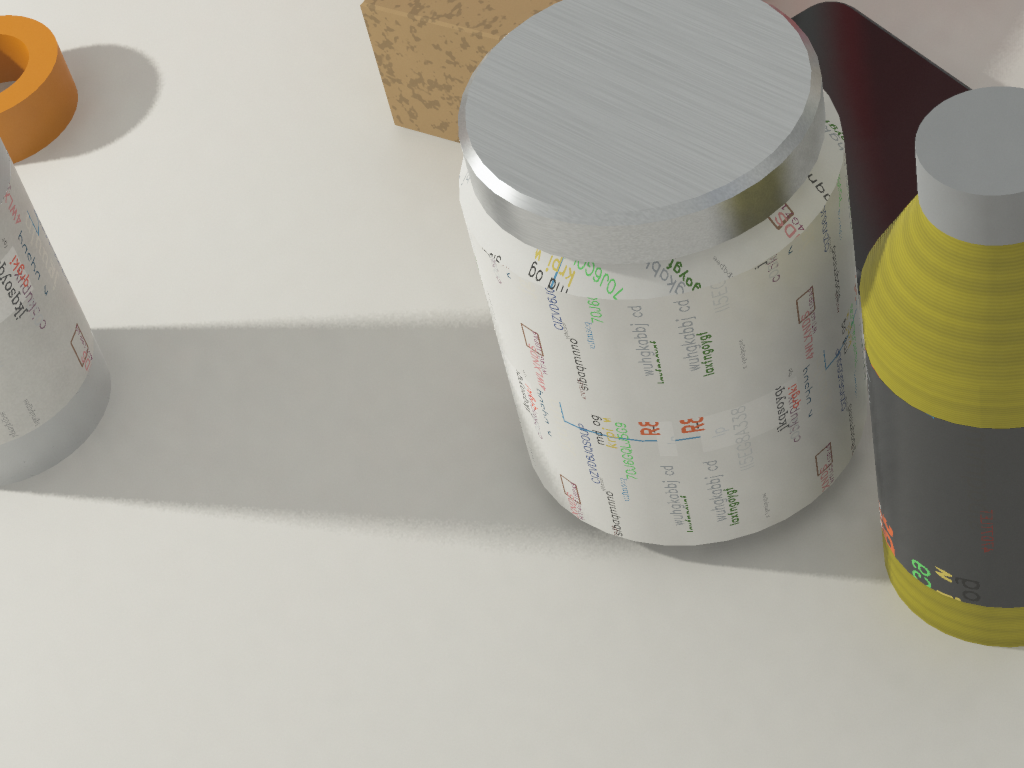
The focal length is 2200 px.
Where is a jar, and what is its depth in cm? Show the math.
Pixel: (668, 262)
Opposite edges: (483, 286), (853, 251)
Apparent span = √((853 − 483)² + (286 − 251)²) = 372 px
Real span ≈ 8.2 cm
Distance from the camera = focal length × real span ÷ apparent span = 2200 × 8.2 ÷ 372 = 48.5 cm
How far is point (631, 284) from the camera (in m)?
0.453
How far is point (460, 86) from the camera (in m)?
0.611
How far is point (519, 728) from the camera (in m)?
0.496
